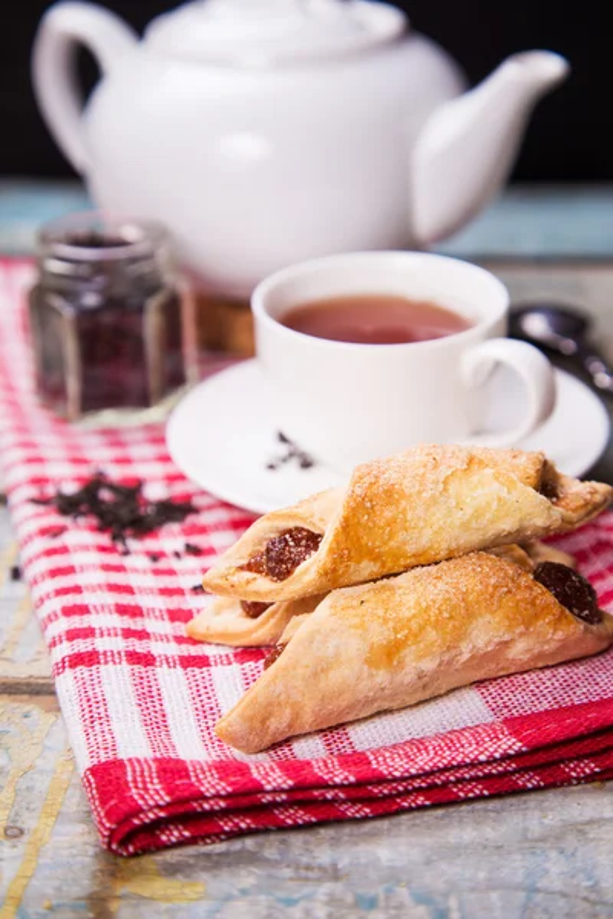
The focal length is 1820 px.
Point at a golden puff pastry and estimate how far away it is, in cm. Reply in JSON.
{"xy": [402, 520], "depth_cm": 54.1}
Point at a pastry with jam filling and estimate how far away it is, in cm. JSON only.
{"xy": [278, 616], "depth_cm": 55.5}
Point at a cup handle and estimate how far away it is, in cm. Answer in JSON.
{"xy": [526, 374], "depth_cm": 60.6}
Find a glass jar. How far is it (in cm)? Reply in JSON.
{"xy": [109, 317], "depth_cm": 70.9}
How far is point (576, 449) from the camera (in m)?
0.643
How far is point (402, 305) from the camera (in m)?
0.670
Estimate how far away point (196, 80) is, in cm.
72.0
